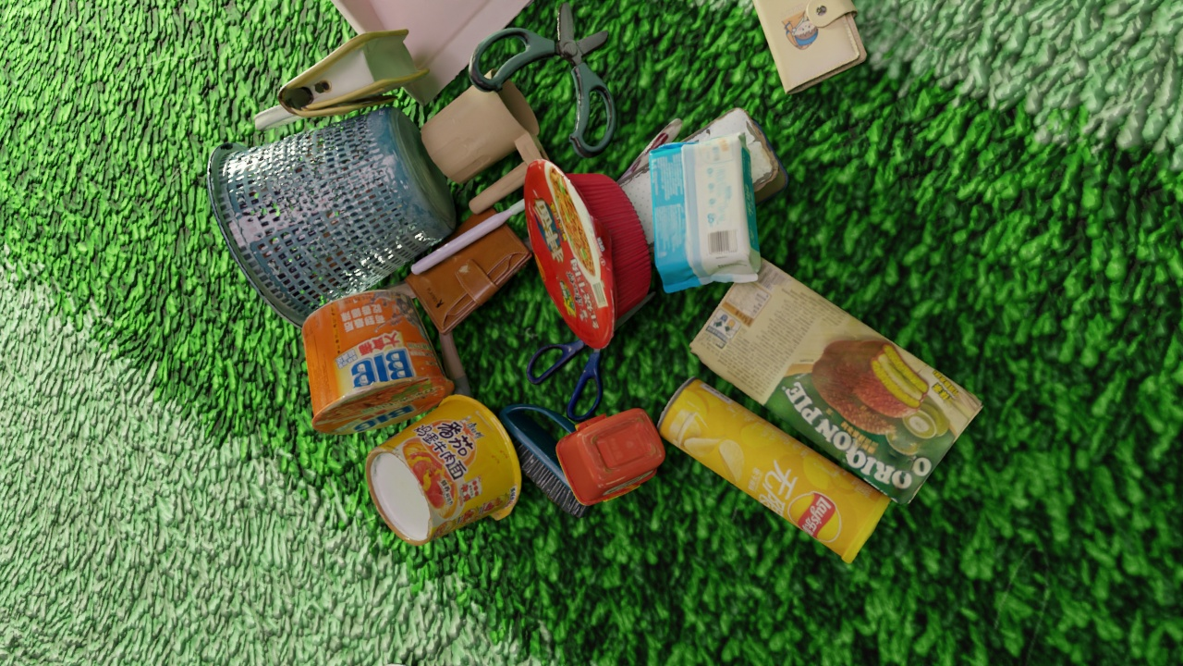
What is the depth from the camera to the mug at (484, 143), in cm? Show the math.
Edge pixels: (443, 174), (530, 107)
Actual size parallel to the image plane ≈ 12.0 cm
Size in the image = √((530 − 443)² + (174 − 107)²) = 110 px
Focal length ≈ 850 px
Distance = focal length × actual size ÷ size in the image = 850 × 12.0 ÷ 110 = 92.7 cm
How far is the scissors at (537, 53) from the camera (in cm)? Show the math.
Edge pixels: (475, 48), (612, 137)
Actual size parallel to the image plane ≈ 17.1 cm
Size in the image = √((612 − 475)² + (137 − 48)²) = 163 px
Distance = focal length × actual size ÷ size in the image = 850 × 17.1 ÷ 163 = 89.2 cm
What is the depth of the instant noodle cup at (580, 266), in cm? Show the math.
Edge pixels: (537, 160), (606, 346)
Actual size parallel to the image plane ≈ 19.5 cm
Size in the image = √((606 − 537)² + (346 − 160)²) = 198 px
Distance = focal length × actual size ÷ size in the image = 850 × 19.5 ÷ 198 = 83.7 cm
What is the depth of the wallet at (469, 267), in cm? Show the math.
Edge pixels: (424, 309), (512, 228)
Actual size parallel to the image plane ≈ 13.0 cm
Size in the image = √((512 − 424)² + (309 − 228)²) = 120 px
Distance = focal length × actual size ÷ size in the image = 850 × 13.0 ÷ 120 = 92.1 cm
